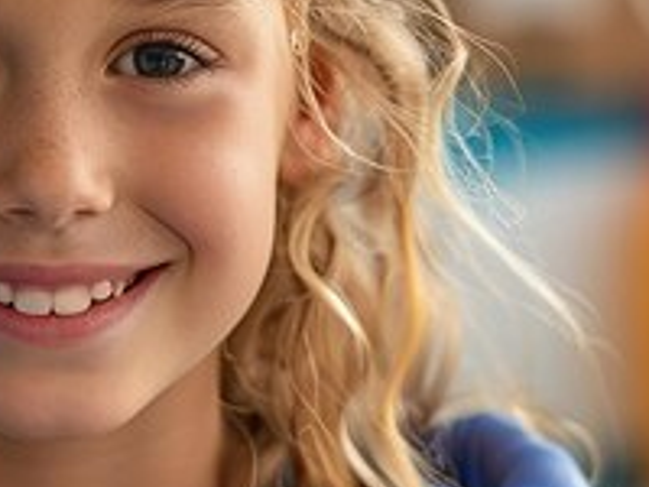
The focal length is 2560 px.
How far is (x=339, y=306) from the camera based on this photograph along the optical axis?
3.28ft

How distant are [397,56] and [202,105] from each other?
12cm

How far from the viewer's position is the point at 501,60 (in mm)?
1025

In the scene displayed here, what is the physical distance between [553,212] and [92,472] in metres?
1.74

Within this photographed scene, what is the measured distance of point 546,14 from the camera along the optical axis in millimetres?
2874

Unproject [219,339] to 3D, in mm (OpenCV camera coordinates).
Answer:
(-39, 35, 937)

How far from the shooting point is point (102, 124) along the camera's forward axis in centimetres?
88

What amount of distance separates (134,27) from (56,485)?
0.63ft

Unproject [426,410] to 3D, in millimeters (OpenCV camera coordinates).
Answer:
(41, 68, 1049)

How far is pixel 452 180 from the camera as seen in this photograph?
102cm

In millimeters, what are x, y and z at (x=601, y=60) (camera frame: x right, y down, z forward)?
(304, -202, 2846)

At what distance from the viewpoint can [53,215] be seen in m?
0.87

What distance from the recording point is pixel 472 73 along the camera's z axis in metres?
1.03

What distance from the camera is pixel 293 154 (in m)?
0.99

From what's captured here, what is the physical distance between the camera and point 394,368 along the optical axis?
1018mm

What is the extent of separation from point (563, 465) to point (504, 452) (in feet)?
0.09

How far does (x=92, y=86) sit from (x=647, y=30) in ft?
6.68
